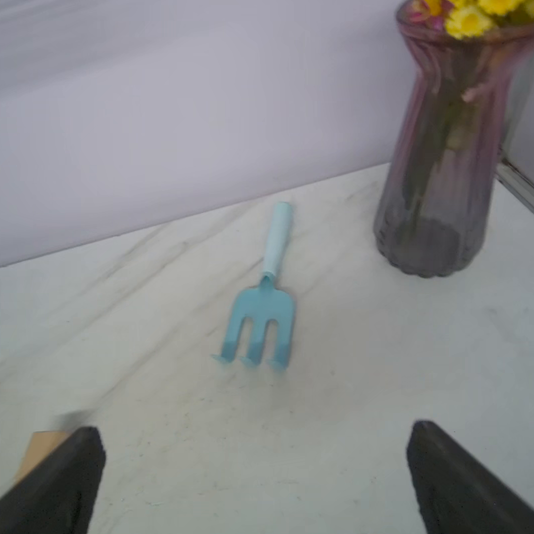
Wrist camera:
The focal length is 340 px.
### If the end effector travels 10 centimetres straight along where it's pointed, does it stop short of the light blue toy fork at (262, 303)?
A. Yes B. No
A. Yes

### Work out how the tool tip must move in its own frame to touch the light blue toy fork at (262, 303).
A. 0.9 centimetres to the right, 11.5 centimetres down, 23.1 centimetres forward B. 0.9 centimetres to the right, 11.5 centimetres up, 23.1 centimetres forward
A. 0.9 centimetres to the right, 11.5 centimetres down, 23.1 centimetres forward

